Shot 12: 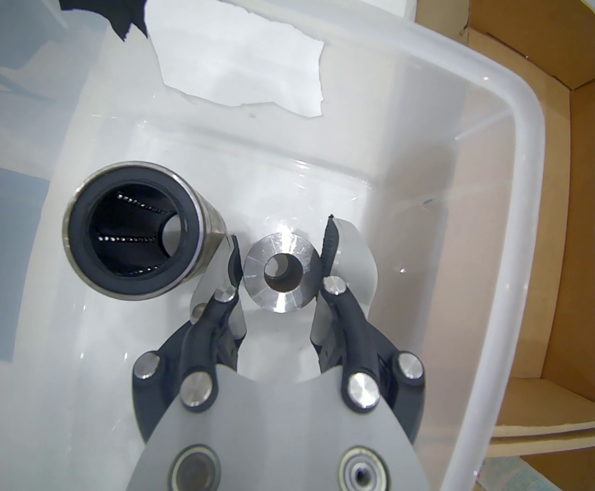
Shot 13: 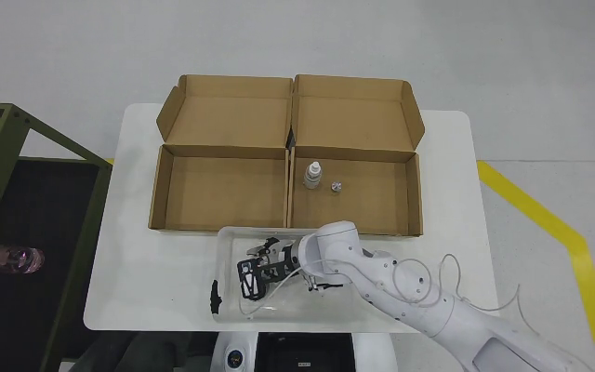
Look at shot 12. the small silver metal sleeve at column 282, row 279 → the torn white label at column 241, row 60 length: 4 inches
